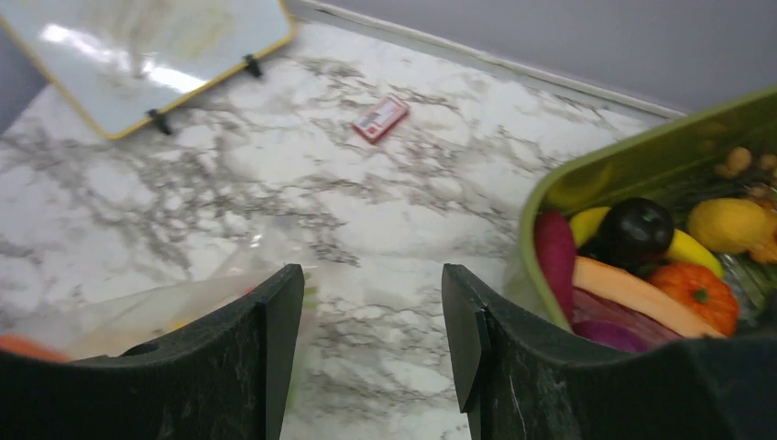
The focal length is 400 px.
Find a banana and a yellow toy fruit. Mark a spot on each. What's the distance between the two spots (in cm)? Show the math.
Banana: at (686, 251), depth ≈ 39.6 cm
Yellow toy fruit: at (727, 220), depth ≈ 38.1 cm
Difference in the image plane ≈ 4.3 cm
Depth difference = 39.6 - 38.1 = 1.5 cm
Straight-line distance = √(difference in the image plane² + depth difference²) = √(4.3² + 1.5²) = 4.6 cm
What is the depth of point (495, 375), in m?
0.081
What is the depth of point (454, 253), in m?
0.468
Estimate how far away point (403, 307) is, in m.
0.448
